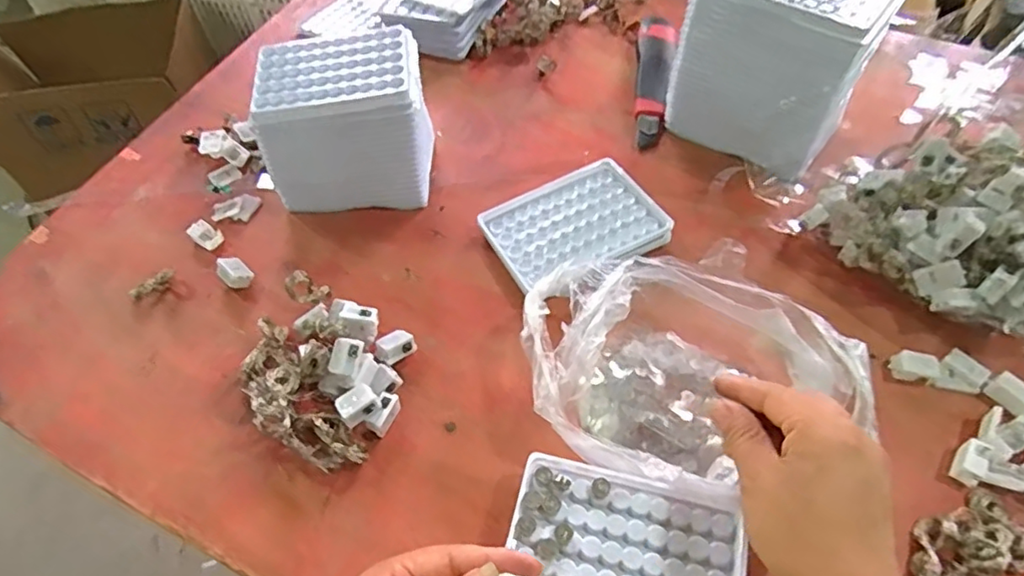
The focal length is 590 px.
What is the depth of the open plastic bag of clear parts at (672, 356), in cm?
38.9
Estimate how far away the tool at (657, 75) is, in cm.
58.1
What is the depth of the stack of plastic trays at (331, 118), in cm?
50.4
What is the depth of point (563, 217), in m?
0.47
